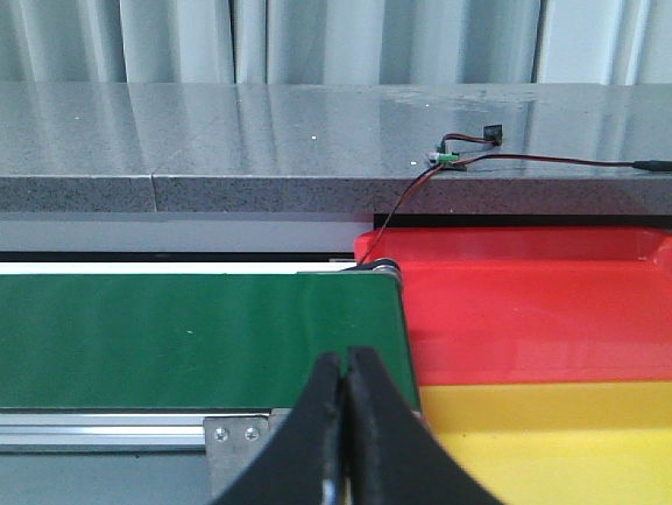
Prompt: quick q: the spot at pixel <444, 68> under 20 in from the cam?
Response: Nope

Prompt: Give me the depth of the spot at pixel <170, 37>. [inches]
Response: 45 in

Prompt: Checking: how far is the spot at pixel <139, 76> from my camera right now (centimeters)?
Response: 114 cm

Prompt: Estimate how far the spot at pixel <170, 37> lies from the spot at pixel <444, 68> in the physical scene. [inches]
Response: 22 in

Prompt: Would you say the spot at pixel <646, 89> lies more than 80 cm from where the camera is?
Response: Yep

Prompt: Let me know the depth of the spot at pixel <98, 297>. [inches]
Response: 16 in

